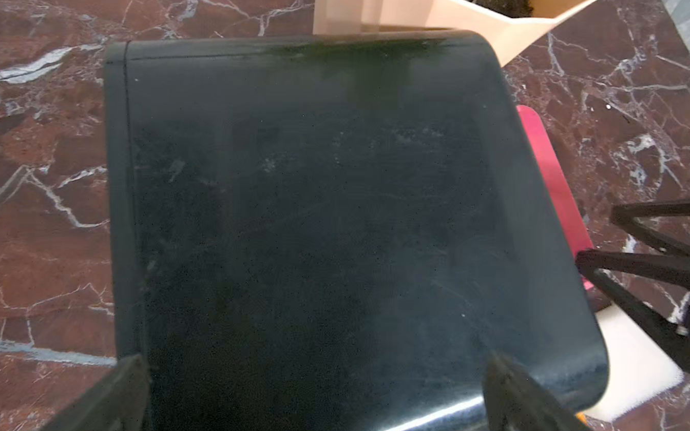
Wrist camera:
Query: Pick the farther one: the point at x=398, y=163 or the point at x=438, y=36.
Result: the point at x=438, y=36
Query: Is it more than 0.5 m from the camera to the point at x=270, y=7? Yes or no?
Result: no
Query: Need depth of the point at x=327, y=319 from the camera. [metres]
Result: 0.129 m
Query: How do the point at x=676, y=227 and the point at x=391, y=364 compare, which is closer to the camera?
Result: the point at x=391, y=364
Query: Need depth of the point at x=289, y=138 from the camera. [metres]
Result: 0.138 m
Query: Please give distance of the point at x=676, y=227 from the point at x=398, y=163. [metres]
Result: 0.498 m
